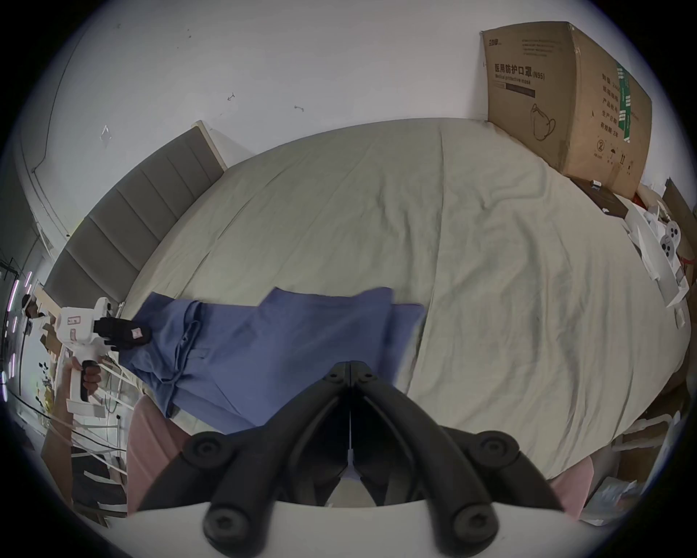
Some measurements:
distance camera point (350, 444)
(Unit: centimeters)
8.0 centimeters
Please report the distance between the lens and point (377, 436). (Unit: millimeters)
64 millimeters
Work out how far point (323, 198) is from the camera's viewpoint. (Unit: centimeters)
40.5 centimeters
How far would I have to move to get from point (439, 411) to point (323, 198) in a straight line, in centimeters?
40.7 centimeters
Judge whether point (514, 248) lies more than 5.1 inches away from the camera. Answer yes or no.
yes
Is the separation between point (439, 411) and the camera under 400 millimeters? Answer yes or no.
yes
